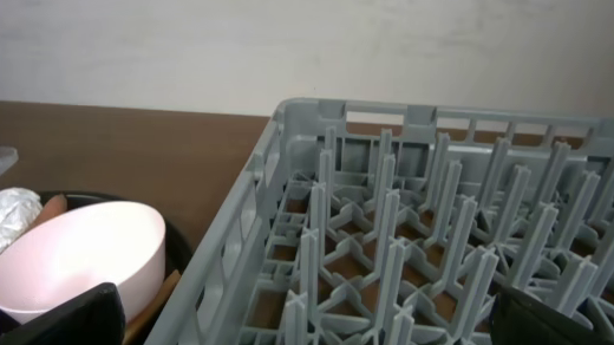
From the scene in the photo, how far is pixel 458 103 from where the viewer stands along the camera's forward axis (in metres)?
0.59

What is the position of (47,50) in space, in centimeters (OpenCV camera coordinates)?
(-43.8, -20.7, 63.2)

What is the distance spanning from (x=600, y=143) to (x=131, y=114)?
653 millimetres

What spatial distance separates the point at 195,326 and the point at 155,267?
100mm

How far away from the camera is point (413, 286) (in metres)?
0.29

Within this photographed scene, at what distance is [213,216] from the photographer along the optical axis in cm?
40.3

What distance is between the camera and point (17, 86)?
0.67 meters

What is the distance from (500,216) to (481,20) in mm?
323

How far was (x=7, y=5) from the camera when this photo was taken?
601 mm

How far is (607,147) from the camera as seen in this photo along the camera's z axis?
39.7 cm

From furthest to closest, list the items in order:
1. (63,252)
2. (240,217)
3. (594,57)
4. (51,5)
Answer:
(51,5) → (594,57) → (63,252) → (240,217)

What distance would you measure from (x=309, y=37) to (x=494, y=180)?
335 mm

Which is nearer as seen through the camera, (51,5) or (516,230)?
(516,230)

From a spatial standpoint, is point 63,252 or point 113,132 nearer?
point 63,252

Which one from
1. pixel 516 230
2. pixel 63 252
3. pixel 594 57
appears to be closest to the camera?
pixel 63 252

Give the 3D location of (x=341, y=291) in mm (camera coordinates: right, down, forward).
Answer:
(26, 89, 290)

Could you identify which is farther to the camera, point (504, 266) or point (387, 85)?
point (387, 85)

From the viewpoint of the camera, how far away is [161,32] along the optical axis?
59.4 centimetres

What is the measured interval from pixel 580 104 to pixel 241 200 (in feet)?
1.84

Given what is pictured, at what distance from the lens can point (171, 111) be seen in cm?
65.5

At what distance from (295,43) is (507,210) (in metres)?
0.39

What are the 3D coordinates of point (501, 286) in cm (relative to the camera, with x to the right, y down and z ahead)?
(15.6, 9.2, 31.0)

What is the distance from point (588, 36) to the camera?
52.4 centimetres
